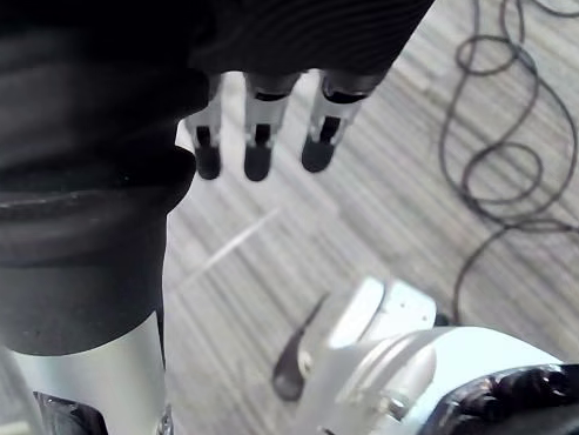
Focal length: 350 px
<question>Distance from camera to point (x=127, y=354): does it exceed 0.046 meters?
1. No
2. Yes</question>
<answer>2</answer>
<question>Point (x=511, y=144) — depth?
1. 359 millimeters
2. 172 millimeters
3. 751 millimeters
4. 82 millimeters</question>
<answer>3</answer>
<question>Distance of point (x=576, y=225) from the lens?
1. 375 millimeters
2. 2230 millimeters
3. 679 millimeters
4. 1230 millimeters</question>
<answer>3</answer>
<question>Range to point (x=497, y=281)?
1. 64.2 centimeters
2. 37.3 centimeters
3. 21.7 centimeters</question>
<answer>1</answer>
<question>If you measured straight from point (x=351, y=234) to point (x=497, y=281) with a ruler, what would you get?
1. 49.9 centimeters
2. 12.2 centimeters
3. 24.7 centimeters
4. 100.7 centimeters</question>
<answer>3</answer>
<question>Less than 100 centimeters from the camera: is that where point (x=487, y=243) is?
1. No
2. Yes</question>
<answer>2</answer>
